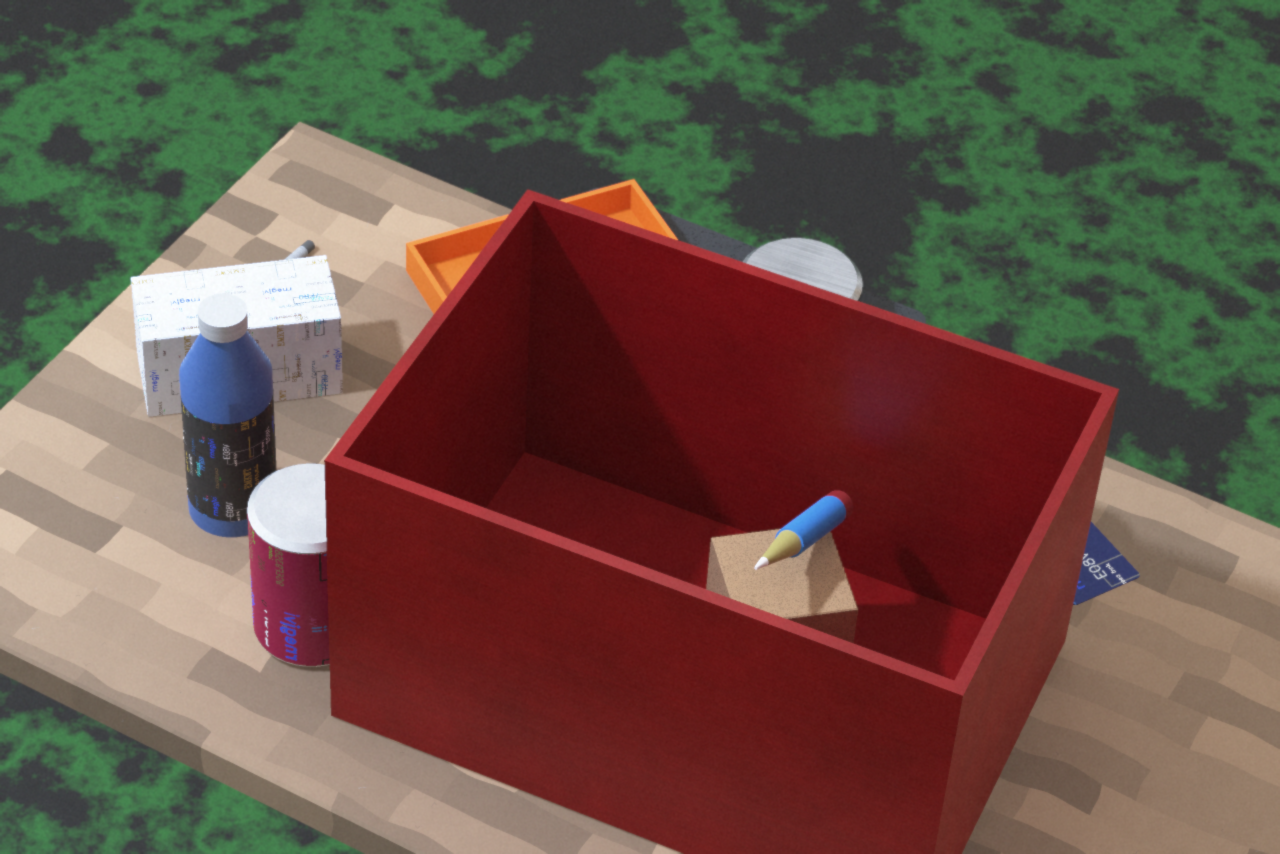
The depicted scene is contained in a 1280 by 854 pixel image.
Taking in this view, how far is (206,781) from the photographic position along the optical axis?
9.155ft

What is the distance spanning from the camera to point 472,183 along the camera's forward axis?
3362mm

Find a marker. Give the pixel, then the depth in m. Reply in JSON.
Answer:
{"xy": [808, 528], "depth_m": 1.947}

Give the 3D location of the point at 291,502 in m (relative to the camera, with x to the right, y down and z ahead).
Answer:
(-0.208, 0.045, 1.944)

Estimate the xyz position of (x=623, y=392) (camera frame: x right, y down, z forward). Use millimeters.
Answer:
(-10, -22, 2055)

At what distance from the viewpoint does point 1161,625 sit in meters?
2.06

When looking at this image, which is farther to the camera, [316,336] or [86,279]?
[86,279]

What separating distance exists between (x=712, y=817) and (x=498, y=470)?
0.32 metres

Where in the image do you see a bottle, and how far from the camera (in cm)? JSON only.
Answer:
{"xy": [226, 417], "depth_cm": 199.5}

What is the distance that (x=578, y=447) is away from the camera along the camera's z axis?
210.6 centimetres

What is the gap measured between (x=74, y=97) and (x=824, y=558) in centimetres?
167.2

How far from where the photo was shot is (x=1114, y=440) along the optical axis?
314.1cm

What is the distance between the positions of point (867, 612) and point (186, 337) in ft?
1.55

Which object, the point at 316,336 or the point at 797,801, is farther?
the point at 316,336

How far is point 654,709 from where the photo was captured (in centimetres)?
183.3

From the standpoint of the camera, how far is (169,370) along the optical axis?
6.948ft

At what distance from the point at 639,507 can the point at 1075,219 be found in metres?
1.37

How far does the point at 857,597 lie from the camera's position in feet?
6.74

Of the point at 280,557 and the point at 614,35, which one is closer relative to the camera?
the point at 280,557
